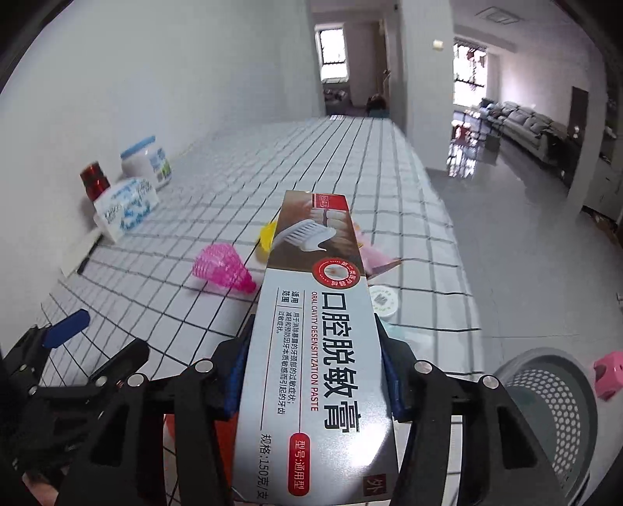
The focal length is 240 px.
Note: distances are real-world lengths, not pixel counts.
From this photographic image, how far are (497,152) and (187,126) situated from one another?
13.293 feet

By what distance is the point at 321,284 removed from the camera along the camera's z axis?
0.113 metres

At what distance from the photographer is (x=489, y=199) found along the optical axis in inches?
65.77

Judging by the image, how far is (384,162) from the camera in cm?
49.2

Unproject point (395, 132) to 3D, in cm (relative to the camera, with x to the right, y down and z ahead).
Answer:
(28.2, -45.7, 69.2)

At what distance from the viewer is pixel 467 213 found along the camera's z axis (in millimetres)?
1539

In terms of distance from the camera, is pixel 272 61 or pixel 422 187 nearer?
pixel 422 187

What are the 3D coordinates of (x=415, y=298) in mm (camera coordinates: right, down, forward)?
(110, 35, 239)

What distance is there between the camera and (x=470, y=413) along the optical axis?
0.057 meters

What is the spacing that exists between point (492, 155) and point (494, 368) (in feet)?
10.617

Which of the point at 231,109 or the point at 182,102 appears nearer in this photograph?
the point at 182,102

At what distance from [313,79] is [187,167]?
1659 mm

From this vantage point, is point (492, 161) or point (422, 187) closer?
point (422, 187)

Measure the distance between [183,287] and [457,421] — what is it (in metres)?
0.342

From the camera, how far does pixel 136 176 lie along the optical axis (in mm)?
499

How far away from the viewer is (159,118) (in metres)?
0.642

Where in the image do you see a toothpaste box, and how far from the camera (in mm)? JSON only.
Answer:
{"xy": [312, 335], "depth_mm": 91}

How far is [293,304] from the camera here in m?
0.103
